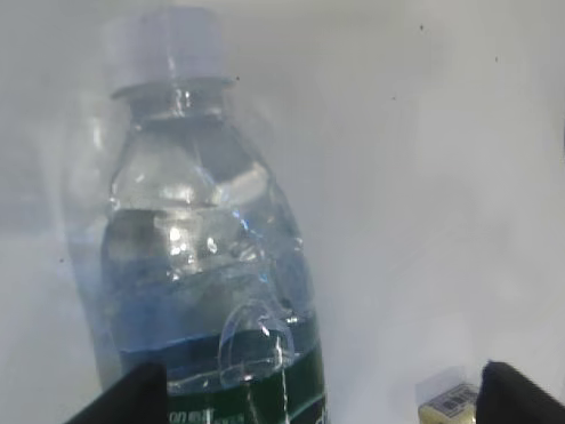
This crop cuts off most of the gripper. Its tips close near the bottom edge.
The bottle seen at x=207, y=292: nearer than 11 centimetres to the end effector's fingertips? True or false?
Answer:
true
